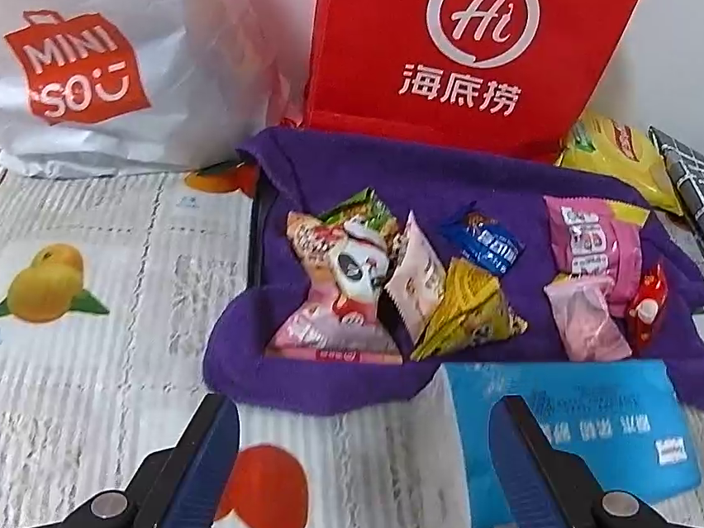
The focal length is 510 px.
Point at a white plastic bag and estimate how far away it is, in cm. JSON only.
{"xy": [68, 24], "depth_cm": 24.5}
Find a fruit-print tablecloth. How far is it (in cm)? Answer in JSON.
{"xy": [59, 387], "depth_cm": 24.9}
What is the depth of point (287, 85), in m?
0.44
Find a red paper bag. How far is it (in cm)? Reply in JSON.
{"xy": [481, 7], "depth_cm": 31.9}
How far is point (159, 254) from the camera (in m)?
0.32
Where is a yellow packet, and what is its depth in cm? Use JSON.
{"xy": [468, 309], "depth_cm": 28.3}
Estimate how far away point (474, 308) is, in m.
0.28
